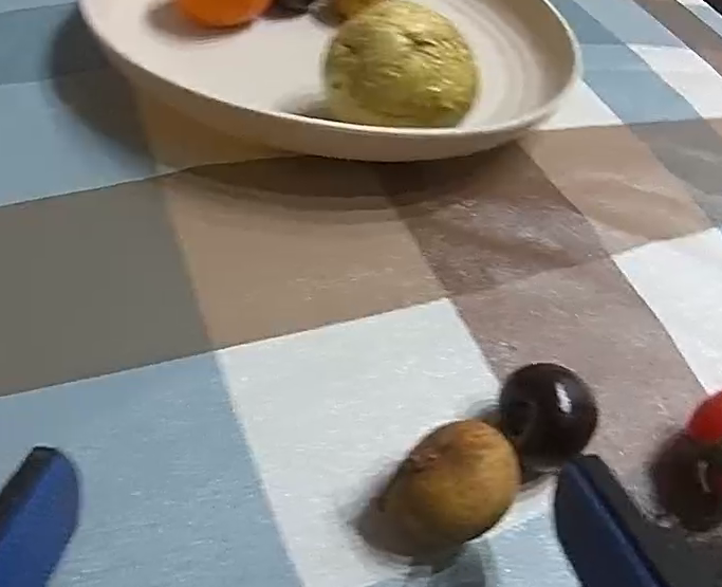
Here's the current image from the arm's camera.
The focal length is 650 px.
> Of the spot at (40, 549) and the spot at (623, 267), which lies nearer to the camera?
The spot at (40, 549).
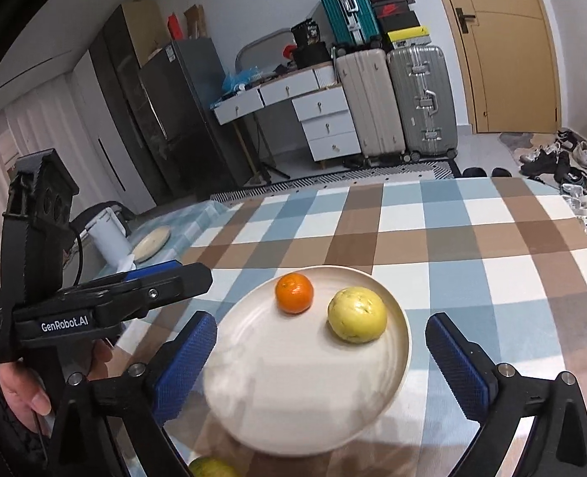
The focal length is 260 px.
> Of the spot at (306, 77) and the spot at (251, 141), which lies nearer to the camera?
The spot at (306, 77).
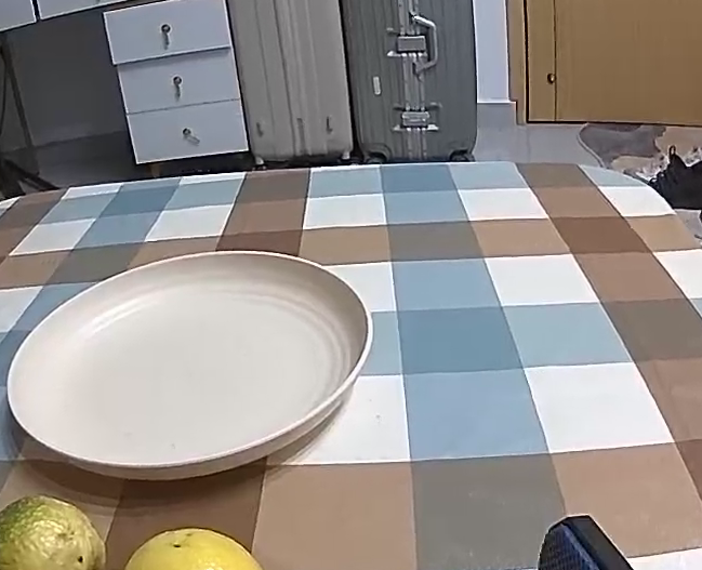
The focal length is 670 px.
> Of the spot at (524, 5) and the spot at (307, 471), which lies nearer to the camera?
The spot at (307, 471).
